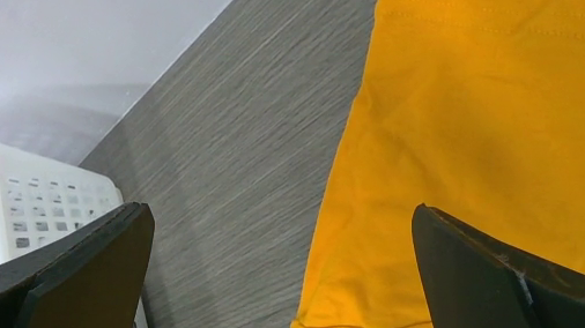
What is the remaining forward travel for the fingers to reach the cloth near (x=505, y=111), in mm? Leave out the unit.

44

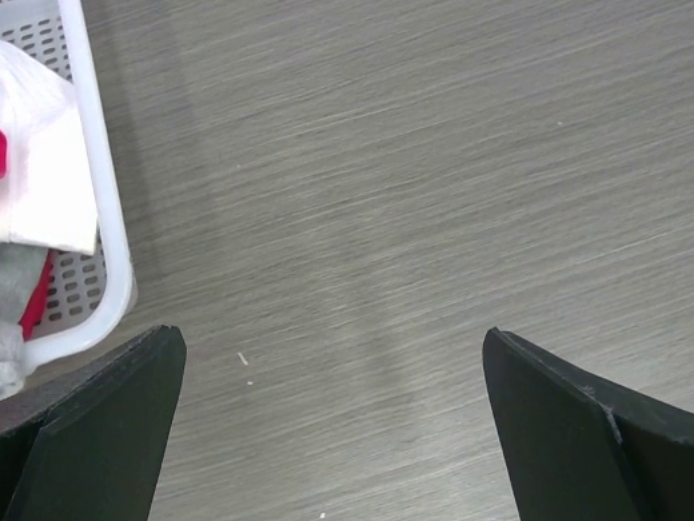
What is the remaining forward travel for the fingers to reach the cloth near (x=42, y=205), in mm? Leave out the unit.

154

